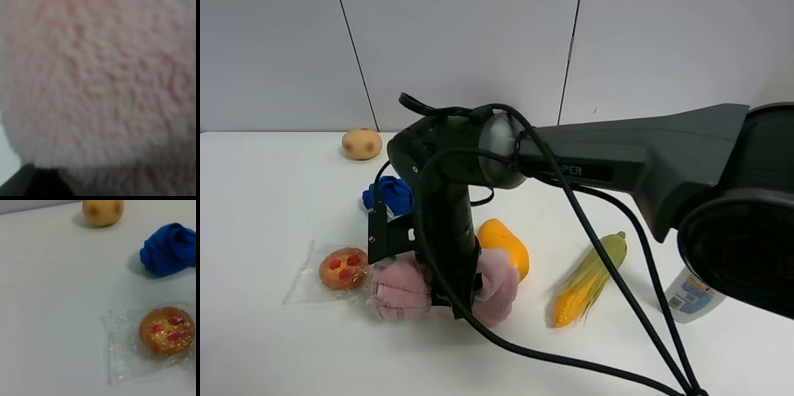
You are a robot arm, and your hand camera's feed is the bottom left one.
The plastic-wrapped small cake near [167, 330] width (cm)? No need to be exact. 8 cm
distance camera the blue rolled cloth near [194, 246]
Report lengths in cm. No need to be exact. 46 cm
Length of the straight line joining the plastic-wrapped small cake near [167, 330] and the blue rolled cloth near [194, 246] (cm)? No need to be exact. 18 cm
